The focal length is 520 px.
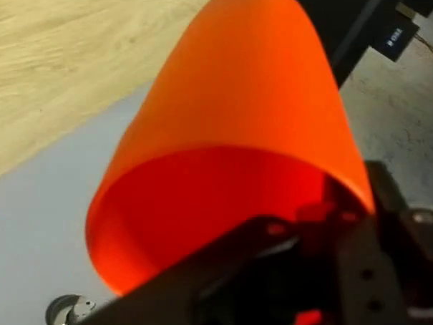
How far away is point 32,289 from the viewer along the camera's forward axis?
453 millimetres

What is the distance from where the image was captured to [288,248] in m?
0.116

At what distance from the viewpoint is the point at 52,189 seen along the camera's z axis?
493 millimetres

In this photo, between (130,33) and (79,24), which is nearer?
(79,24)

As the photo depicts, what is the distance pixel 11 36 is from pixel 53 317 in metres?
0.244

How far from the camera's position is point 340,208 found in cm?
13.4

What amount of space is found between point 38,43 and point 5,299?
210 millimetres

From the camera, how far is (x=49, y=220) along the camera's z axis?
486mm

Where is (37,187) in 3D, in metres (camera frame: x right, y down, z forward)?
(-0.159, 0.022, 0.481)

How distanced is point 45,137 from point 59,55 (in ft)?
0.335

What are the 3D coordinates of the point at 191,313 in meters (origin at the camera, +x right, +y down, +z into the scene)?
(-0.004, 0.027, 0.094)

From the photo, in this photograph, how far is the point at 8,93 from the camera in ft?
1.195

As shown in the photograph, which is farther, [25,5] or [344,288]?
[25,5]

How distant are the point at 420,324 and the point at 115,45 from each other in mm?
427

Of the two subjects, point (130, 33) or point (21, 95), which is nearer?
point (21, 95)

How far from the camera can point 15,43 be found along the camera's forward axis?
1.102 ft

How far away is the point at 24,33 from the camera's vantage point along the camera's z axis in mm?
337
